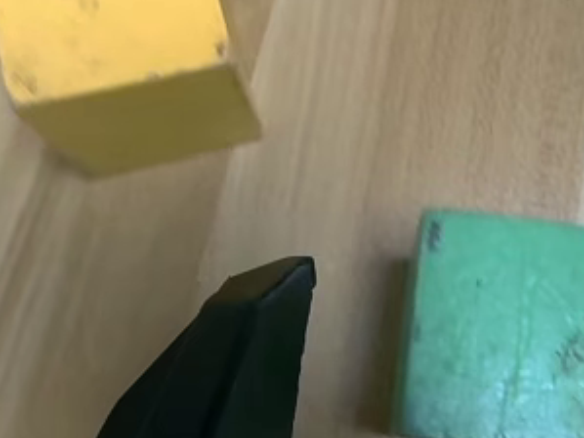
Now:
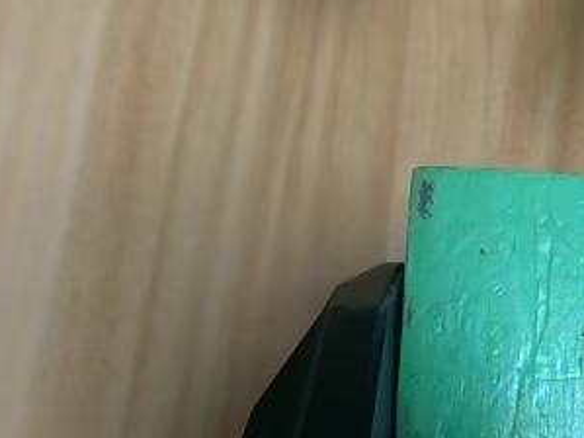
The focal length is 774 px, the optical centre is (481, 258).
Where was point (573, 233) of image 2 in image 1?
moved
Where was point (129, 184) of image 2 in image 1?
out of view
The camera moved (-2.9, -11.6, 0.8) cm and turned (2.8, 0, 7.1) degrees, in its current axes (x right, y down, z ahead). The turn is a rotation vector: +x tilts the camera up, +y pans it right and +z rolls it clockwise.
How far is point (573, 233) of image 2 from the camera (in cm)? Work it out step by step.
Match in image 1: it moved, so can't triangulate
Estimated depth ≈ 11.2 cm
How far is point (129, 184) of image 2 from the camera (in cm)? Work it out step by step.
Match in image 1: out of view, so can't triangulate
Estimated depth ≈ 19.6 cm
